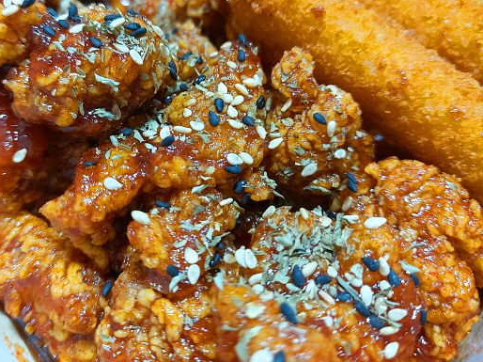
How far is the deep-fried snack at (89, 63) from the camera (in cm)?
11.5
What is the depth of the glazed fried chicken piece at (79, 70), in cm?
11.5
